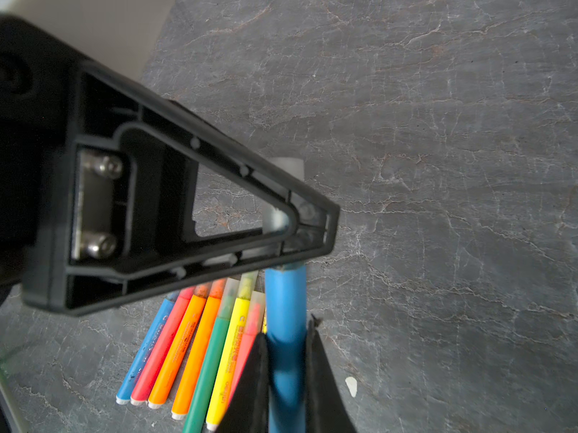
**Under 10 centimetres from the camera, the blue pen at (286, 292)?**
Yes.

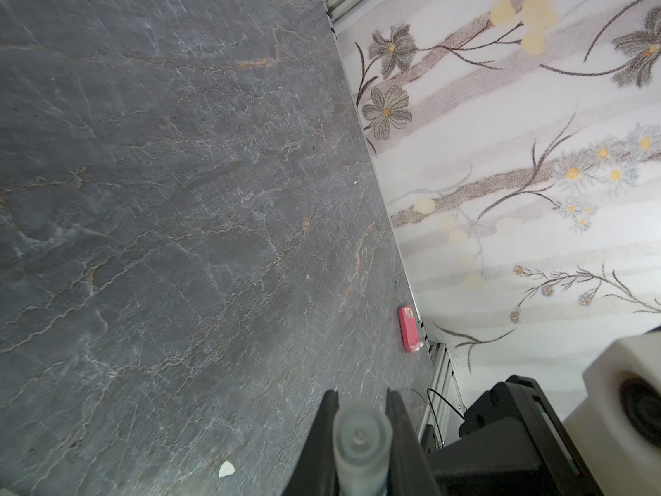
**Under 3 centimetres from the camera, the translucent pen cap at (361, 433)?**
No.

